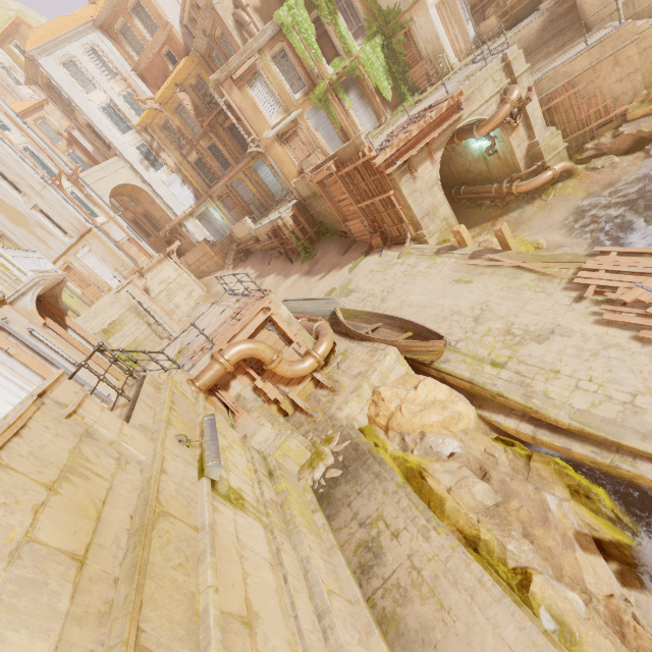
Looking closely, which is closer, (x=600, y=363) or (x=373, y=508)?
(x=373, y=508)

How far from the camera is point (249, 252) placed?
30906mm

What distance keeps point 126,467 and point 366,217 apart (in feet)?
53.5

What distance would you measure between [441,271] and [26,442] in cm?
1357

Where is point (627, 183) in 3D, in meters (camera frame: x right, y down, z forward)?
(12.83, -6.06, 13.90)

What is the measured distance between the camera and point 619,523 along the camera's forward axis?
256 inches

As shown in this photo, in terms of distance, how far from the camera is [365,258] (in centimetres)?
1773

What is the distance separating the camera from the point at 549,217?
15164 mm

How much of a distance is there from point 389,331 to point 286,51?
2158 centimetres

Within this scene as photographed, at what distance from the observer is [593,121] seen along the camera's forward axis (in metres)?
15.4

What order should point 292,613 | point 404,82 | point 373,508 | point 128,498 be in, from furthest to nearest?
point 404,82, point 373,508, point 292,613, point 128,498

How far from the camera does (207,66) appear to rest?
2688 cm

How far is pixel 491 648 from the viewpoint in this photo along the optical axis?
4168 mm

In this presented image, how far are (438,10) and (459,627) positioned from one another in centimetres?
3092

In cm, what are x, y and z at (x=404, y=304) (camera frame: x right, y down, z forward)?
(326, -90, 1347)

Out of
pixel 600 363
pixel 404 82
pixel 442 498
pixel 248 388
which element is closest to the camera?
pixel 442 498

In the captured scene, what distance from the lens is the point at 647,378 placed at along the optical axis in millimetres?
7371

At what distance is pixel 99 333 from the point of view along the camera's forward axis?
1552 centimetres

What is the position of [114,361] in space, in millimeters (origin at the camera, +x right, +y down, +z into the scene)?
(-4139, 688, 6383)

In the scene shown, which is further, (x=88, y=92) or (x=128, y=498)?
(x=88, y=92)

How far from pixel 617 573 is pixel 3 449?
928cm

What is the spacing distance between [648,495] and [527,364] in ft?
11.6

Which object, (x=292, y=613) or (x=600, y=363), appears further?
(x=600, y=363)
